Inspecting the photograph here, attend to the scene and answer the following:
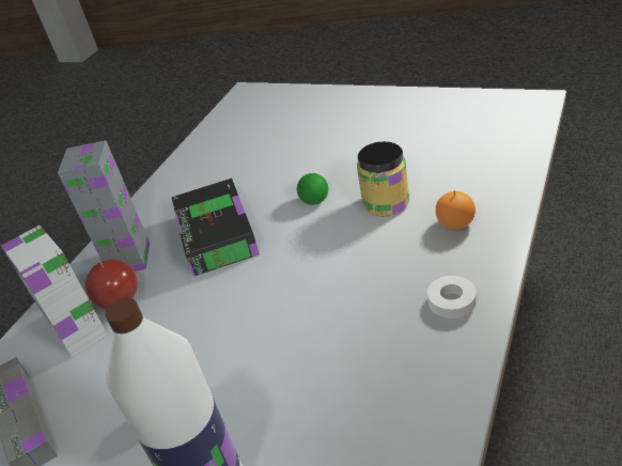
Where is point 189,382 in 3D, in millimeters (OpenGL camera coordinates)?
(-117, -144, -637)

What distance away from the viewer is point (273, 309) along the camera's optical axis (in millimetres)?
1011

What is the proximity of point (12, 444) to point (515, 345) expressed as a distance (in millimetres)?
1220

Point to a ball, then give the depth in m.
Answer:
(312, 188), 1.161 m

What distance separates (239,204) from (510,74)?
1949mm

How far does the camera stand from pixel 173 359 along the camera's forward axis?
62.4 centimetres

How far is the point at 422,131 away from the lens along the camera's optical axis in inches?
52.25

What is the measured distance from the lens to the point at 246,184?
4.237ft

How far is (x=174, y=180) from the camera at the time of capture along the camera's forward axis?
4.428 ft

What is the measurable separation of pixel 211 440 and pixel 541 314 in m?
1.262

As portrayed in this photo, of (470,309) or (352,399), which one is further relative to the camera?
(470,309)

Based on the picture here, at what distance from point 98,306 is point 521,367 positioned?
1045 mm

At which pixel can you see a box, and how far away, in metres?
(214, 227), 1.115 metres

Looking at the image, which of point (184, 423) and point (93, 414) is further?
point (93, 414)

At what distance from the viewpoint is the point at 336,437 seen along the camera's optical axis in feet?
2.682

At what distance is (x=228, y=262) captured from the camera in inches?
43.56

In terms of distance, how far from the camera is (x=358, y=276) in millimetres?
1035

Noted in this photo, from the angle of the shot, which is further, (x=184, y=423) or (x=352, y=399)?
(x=352, y=399)

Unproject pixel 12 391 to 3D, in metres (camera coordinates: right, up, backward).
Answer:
(-0.419, -0.222, -0.922)
